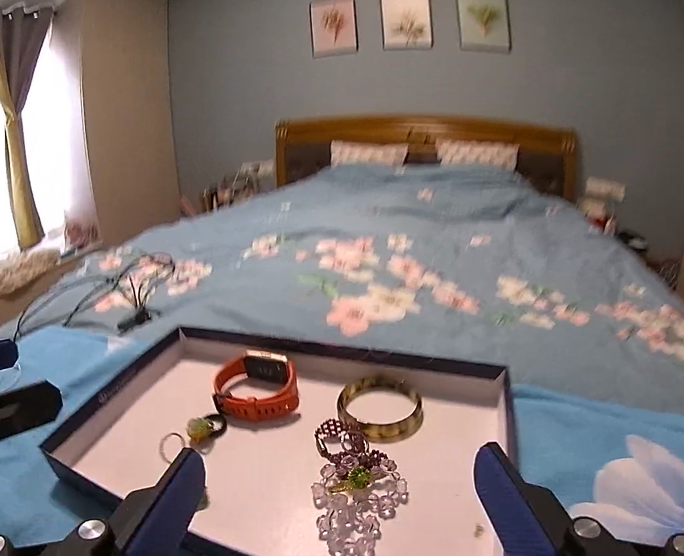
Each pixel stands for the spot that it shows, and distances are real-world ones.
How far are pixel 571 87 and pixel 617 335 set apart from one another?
190.8 centimetres

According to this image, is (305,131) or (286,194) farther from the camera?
(305,131)

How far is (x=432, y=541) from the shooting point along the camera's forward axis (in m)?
0.16

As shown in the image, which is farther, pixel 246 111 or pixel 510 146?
pixel 246 111

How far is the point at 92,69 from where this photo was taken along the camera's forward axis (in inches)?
73.08

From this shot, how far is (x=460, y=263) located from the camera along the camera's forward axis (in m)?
0.88

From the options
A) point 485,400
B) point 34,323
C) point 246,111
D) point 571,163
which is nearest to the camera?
point 485,400

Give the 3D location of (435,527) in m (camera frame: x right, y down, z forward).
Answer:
(0.052, 0.133, 0.172)

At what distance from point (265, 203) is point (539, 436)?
4.896 ft

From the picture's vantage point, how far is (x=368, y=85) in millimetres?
2146

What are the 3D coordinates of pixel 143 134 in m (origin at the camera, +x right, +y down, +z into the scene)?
(-1.407, -1.108, 2.403)

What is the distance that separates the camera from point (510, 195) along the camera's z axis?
162.1cm

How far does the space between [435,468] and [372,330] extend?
0.992ft

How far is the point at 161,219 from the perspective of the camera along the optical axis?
269.3 centimetres

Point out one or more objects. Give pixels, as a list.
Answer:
- purple bead bracelet (342, 437)

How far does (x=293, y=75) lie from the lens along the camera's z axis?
2.26 m

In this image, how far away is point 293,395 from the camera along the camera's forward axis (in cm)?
26.6

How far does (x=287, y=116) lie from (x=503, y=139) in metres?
1.34
